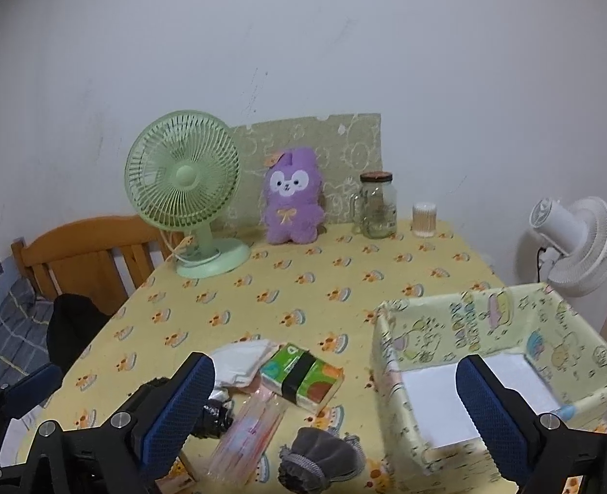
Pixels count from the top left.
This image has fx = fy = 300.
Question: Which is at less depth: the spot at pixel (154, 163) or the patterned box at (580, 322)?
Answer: the patterned box at (580, 322)

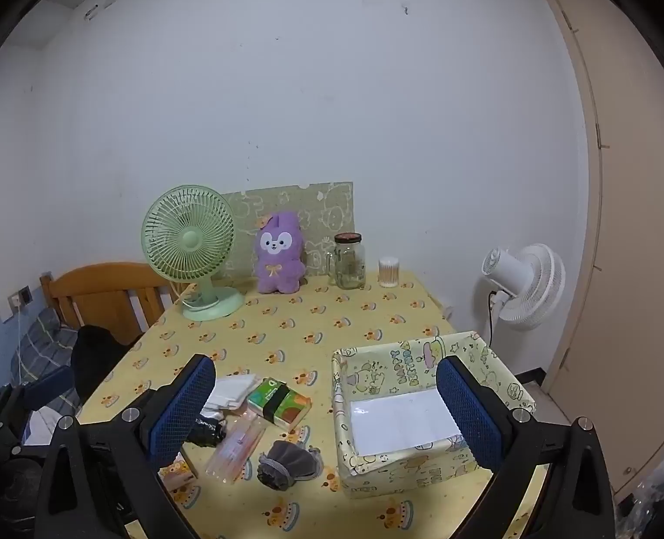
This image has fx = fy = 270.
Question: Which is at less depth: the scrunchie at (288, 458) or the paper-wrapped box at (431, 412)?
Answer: the scrunchie

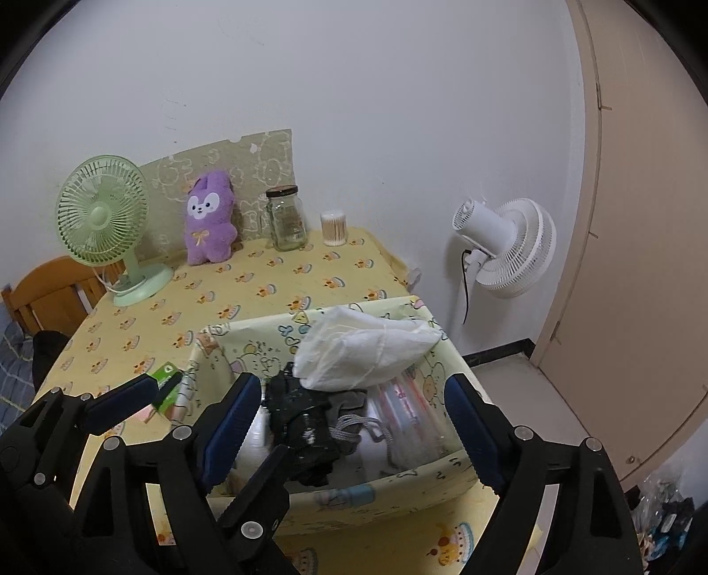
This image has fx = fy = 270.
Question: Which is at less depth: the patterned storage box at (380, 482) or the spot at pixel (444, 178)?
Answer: the patterned storage box at (380, 482)

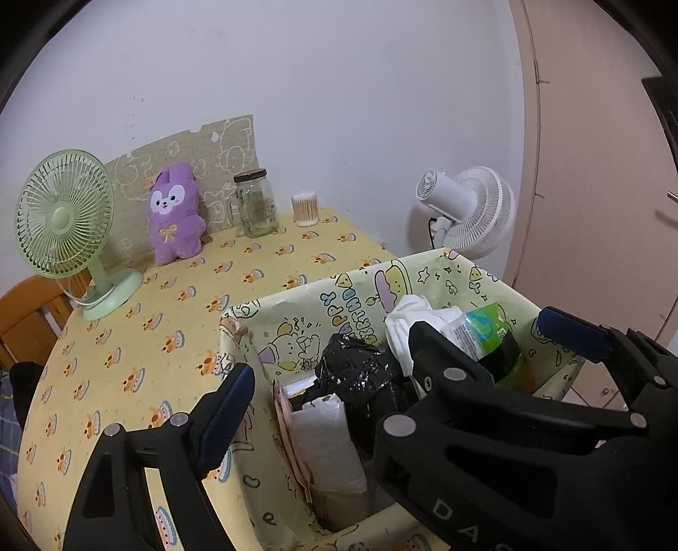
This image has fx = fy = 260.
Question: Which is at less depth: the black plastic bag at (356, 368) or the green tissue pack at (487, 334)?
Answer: the green tissue pack

